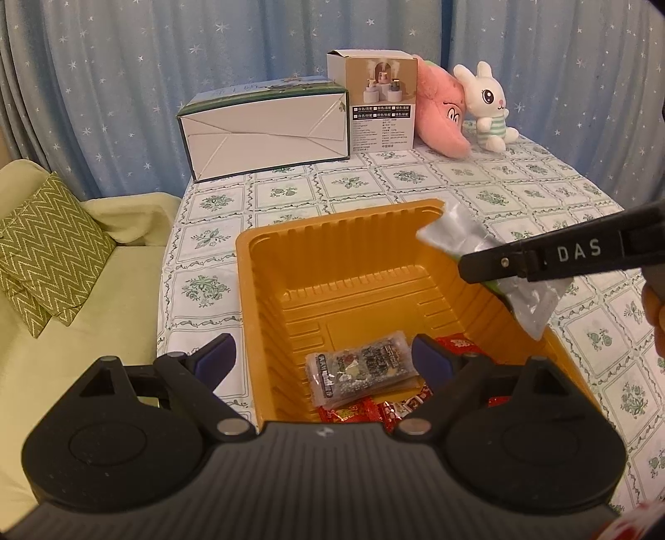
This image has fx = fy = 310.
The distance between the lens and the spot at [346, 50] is 46 cm.
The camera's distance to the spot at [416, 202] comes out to 31 cm.
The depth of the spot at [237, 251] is 26 cm.
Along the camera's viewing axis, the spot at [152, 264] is 85 cm out.
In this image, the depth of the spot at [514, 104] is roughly 73 cm.
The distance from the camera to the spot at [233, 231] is 38 cm.
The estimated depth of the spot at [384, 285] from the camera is 31 cm.
